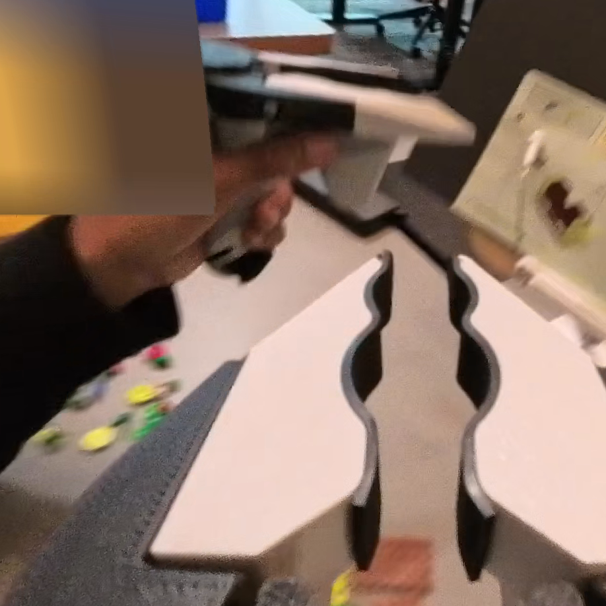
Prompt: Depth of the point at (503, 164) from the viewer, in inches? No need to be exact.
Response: roughly 14 inches

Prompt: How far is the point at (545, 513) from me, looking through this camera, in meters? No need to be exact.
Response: roughly 0.06 meters

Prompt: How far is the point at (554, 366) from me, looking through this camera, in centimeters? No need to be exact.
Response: roughly 9 centimeters

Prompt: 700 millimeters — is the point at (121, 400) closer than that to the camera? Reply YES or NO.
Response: YES

